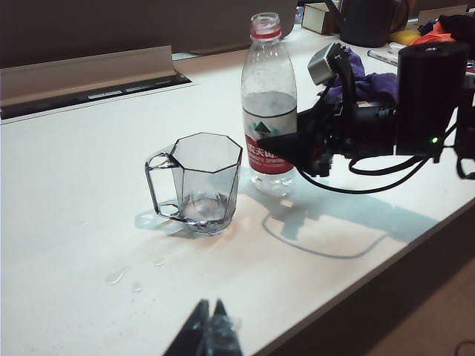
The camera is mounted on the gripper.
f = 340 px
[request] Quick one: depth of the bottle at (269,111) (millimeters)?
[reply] 379 millimeters
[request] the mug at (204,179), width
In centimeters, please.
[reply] 10.2 centimeters
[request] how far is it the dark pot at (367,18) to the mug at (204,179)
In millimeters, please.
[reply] 910 millimeters
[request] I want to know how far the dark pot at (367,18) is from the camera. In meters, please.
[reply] 1.005 meters
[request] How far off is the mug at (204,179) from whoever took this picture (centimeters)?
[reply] 34.8 centimeters
